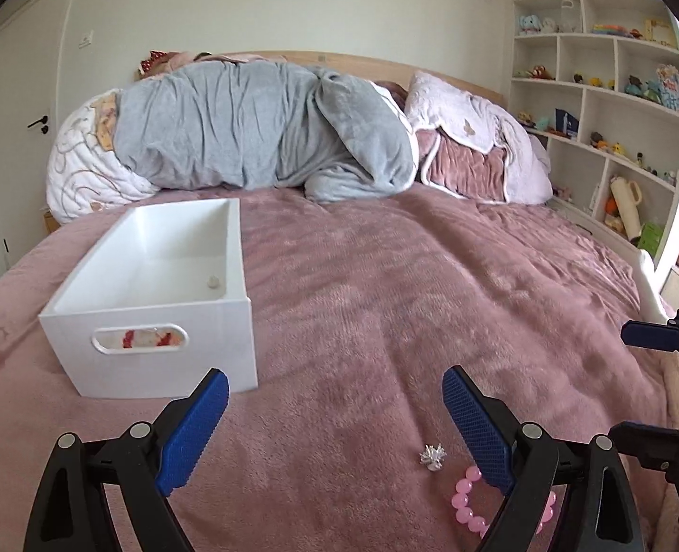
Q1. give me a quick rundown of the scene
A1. A bedroom with a bed under a dusty pink cover, with bunched-up blankets and a pillow near the headboard. On the bed are a white container, some pink beads and a small silvery ornament, with black and blue gripper fingers in the foreground. White shelves holding toys and small items stand on the right.

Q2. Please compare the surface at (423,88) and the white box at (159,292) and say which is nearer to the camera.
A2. The white box at (159,292).

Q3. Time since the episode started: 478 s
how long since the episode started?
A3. It has been 478 s since the episode started.

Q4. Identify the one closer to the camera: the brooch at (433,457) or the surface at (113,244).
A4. The brooch at (433,457).

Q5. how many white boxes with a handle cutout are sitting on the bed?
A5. There is one white box on the bed.

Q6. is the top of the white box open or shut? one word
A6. Open

